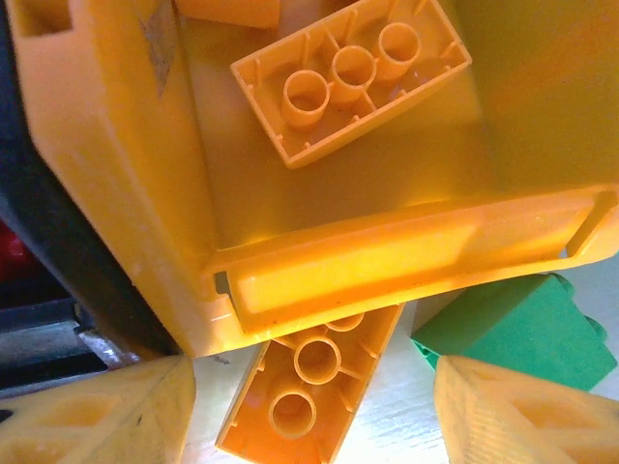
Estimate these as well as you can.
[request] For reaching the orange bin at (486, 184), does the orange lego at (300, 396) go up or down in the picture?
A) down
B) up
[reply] B)
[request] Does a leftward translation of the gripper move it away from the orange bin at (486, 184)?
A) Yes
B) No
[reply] A)
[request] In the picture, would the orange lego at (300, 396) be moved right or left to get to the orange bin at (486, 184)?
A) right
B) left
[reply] A)
